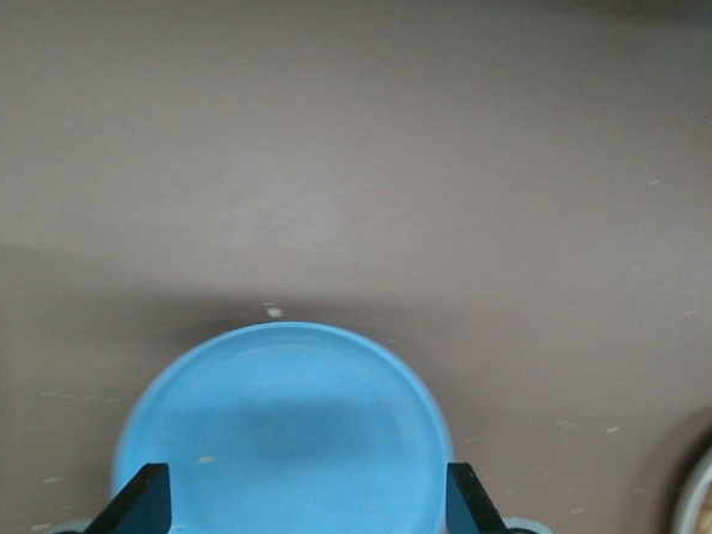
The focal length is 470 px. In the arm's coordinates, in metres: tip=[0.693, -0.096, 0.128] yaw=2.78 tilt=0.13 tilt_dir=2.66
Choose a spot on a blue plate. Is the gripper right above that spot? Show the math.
Blue plate: at (302, 441)
Going straight down, the gripper lands at: (297, 375)
Offset right in the picture ≈ 0.002 m
Offset up in the picture ≈ -0.043 m
Picture right, in the arm's axes = (cos(yaw), sin(yaw)) = (cos(2.78), sin(2.78)) = (-0.935, 0.354)
Picture up, in the arm's axes = (-sin(yaw), cos(yaw)) = (-0.354, -0.935)
Move = offset right × picture right + offset up × picture up = 0.002 × (-0.935, 0.354) + (-0.043) × (-0.354, -0.935) = (0.013, 0.041) m
New position = tip + move = (0.693, -0.096) + (0.013, 0.041) = (0.706, -0.055) m
Distance to move = √(0.013² + 0.041²) = 0.043 m
Lined up (within 0.02 m)? 0.043 ≥ 0.02, so no
